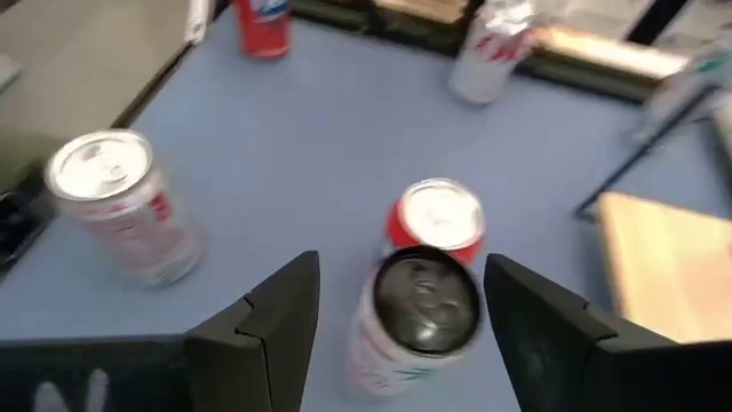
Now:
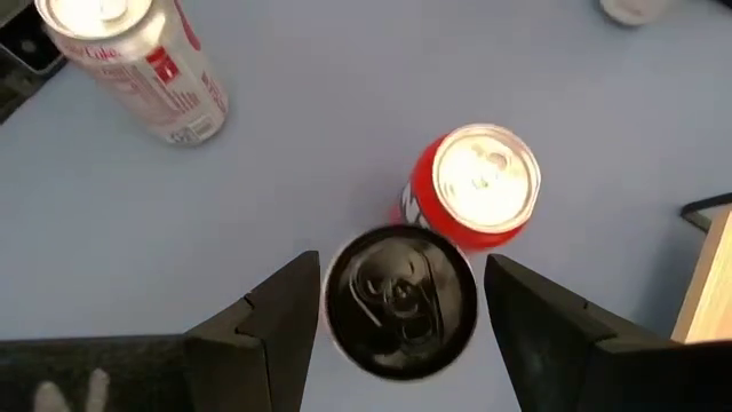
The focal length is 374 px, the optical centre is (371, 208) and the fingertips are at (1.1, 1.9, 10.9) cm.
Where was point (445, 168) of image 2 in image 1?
[412, 214]
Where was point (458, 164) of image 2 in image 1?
[419, 209]
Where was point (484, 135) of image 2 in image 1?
[429, 187]
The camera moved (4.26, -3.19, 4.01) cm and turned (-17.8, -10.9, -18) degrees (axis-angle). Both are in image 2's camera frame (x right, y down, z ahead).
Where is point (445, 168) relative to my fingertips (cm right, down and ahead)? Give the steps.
Match in image 1: (412, 214)
Lens distortion: small
With the camera's turn undone = (412, 214) rotated by (17.8, 10.9, 18) degrees = (504, 120)
Disparity in x = 504 - 445 = 59 px
Pixels from centre = 504 - 371 = 133 px
Depth = (focal length * move right - pixels from centre * move ahead) / disparity = (374 * 4.26 - 133 * 4.01) / 59 = (1593.24 - 533.33) / 59 = 1059.91 / 59 = 18.0 cm
Right of the camera = (x - centre x) * depth / focal length = (445 - 371) * 18.0 / 374 = 3.6 cm
Down from the camera = (y - centre y) * depth / focal length = (168 - 208) * 18.0 / 374 = -1.9 cm
From the fingertips = (right, down, depth) - fingertips = (3.6, -1.9, 18.0) - (1.1, 1.9, 10.9) = (2.5, -3.8, 7.1) cm
Is that point where the fingertips would close? no
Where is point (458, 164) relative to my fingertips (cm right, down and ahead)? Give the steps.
Match in image 1: (419, 209)
Lens distortion: small
With the camera's turn undone = (419, 209) rotated by (17.8, 10.9, 18) degrees = (514, 117)
Disparity in x = 514 - 458 = 56 px
Pixels from centre = 514 - 371 = 143 px
Depth = (focal length * move right - pixels from centre * move ahead) / disparity = (374 * 4.26 - 143 * 4.01) / 56 = (1593.24 - 573.43) / 56 = 1019.81 / 56 = 18.2 cm
Right of the camera = (x - centre x) * depth / focal length = (458 - 371) * 18.2 / 374 = 4.2 cm
Down from the camera = (y - centre y) * depth / focal length = (164 - 208) * 18.2 / 374 = -2.1 cm
From the fingertips = (right, down, depth) - fingertips = (4.2, -2.1, 18.2) - (1.1, 1.9, 10.9) = (3.1, -4.0, 7.3) cm
Is that point where the fingertips would close? no
